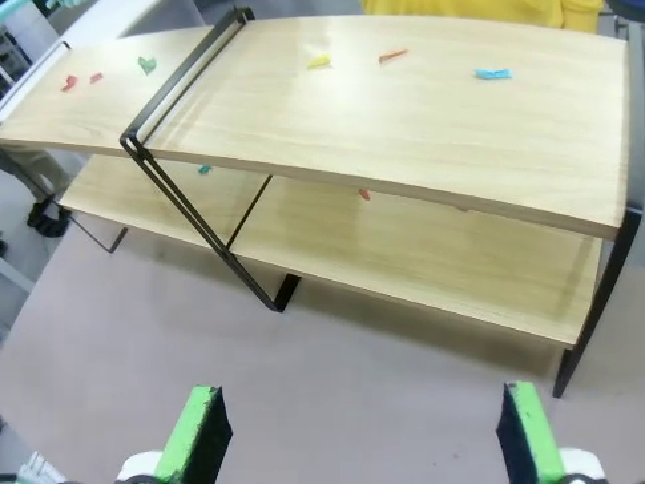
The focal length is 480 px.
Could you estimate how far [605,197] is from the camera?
0.249 meters

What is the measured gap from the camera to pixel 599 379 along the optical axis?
478 mm

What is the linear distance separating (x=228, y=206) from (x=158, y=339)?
12.03 inches

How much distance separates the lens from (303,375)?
0.651m

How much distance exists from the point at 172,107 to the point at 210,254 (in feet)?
1.571

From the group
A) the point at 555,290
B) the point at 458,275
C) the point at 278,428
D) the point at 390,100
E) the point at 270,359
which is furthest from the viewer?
the point at 270,359

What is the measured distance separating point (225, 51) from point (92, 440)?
0.677m

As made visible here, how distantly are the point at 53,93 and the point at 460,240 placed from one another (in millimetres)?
571

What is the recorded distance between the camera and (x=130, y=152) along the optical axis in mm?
411

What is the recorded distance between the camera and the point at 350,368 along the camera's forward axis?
0.628 metres

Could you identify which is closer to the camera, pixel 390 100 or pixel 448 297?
pixel 390 100

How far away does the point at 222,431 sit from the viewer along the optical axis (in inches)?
4.88

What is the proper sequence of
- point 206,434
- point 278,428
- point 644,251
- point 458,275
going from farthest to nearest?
point 644,251 → point 278,428 → point 458,275 → point 206,434

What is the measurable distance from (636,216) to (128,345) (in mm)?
840

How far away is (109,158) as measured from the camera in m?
0.801

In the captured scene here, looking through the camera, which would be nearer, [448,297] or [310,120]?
[310,120]

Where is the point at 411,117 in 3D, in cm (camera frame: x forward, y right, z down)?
(33.5, 6.3, -8.9)

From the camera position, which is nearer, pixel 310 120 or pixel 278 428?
pixel 310 120

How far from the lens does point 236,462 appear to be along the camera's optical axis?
61.2cm

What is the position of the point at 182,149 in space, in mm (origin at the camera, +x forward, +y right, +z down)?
(406, -121, -81)

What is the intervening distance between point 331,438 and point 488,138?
43.2 cm

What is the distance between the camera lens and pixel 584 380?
486mm

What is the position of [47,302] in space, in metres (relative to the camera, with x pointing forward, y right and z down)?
(1.051, -0.674, 0.138)
